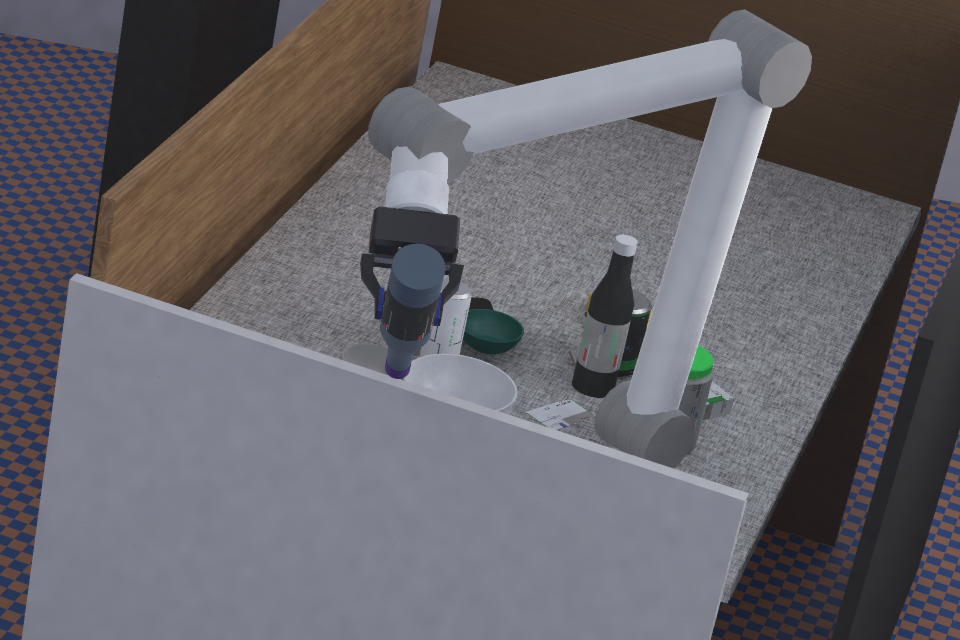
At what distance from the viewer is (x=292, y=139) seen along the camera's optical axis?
4523 millimetres

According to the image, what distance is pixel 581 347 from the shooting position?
414.5 cm

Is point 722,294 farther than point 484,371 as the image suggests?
Yes

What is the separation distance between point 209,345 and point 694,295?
1.989 feet

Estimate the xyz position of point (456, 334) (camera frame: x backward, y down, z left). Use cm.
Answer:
(-408.6, 2.0, 3.2)

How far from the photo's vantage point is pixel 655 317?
12.470ft

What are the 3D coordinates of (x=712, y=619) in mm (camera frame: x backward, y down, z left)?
(-3603, 357, -277)

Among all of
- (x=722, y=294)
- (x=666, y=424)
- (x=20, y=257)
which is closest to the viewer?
(x=666, y=424)

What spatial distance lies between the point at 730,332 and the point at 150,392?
1.03m

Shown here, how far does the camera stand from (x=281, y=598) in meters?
3.79

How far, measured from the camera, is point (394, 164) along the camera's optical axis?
3.56 metres

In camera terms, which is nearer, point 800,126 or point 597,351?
point 597,351

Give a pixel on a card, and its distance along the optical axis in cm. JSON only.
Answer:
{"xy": [561, 414], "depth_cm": 409.8}

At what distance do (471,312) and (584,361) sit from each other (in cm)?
19.7

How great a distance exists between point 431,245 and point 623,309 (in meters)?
0.66

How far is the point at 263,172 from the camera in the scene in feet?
14.54

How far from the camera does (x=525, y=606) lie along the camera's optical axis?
12.070ft

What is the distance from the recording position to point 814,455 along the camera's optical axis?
5152mm
